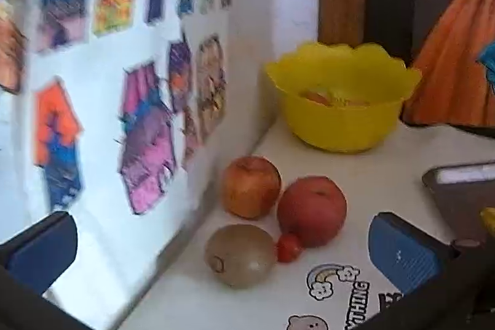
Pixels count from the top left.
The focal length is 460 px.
width across the kiwi seen at (x=238, y=252) - 0.056 m
the apple seen at (x=313, y=204) width estimate - 0.065 m
farther from viewpoint the yellow bowl vs the apple seen at (x=313, y=204) - The yellow bowl
